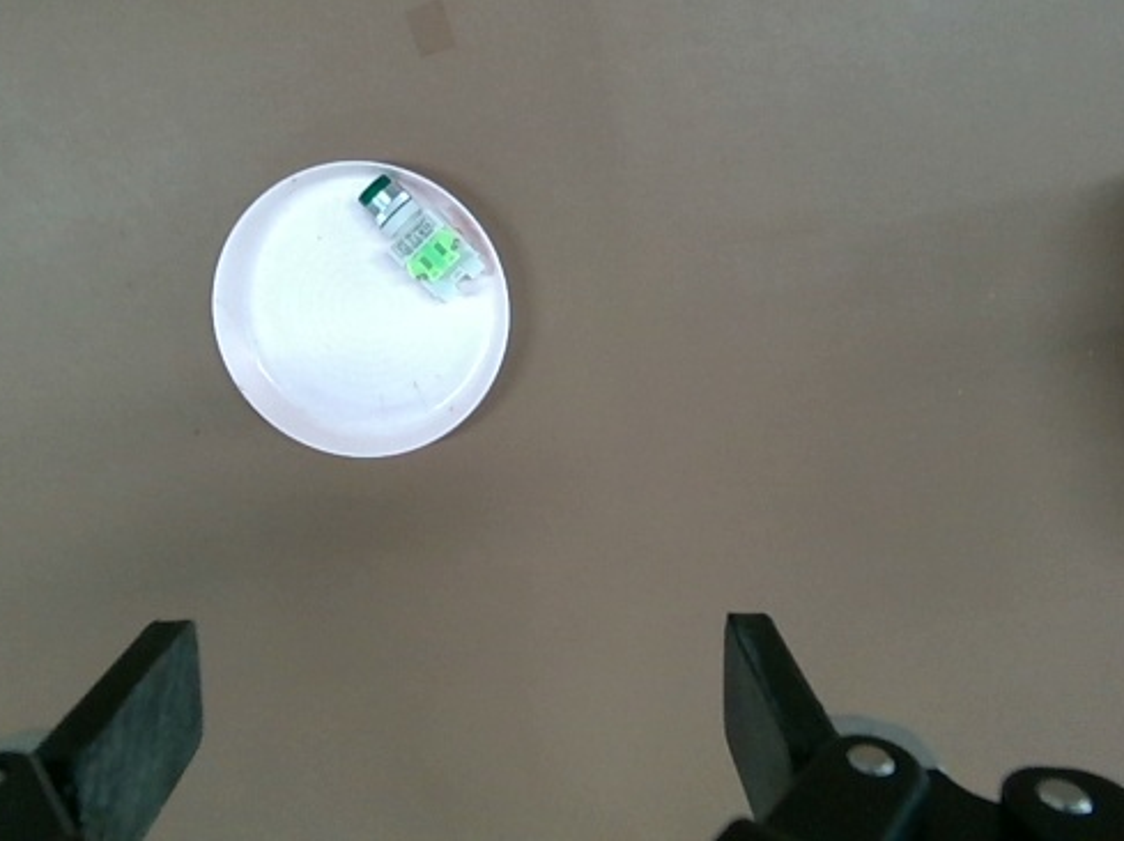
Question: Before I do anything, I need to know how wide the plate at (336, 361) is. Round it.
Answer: My estimate is 19 cm.

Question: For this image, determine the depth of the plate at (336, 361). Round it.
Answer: About 57 cm.

